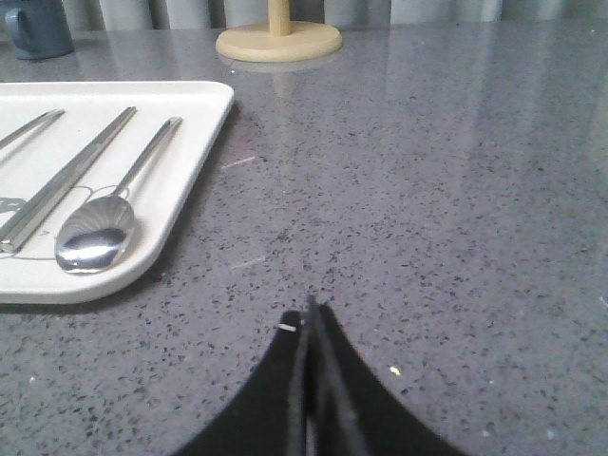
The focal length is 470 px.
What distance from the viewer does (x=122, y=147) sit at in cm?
33.2

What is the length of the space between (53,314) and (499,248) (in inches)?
8.00

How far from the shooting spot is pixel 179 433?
15.3 centimetres

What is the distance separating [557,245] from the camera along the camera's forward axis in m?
0.226

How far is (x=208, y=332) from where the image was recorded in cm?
18.8

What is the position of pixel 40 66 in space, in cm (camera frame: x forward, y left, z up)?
(51.5, 28.4, 16.5)

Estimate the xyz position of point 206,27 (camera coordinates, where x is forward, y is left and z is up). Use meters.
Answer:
(0.663, 0.133, 0.267)

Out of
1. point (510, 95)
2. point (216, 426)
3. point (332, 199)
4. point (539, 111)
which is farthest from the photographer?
point (510, 95)

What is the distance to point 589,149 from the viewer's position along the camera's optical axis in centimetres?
30.7

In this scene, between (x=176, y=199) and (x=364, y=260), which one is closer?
(x=364, y=260)

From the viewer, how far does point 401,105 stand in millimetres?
385

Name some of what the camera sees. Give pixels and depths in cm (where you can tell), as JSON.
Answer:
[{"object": "spoon", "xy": [98, 229], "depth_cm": 22.8}, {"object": "tray", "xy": [196, 151]}]

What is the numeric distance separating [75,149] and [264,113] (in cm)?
14.3

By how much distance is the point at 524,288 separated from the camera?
0.202 m

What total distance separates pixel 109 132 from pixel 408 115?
0.226m

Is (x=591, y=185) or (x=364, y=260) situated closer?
(x=364, y=260)

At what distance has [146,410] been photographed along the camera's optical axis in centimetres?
16.0

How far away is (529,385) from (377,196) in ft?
0.432
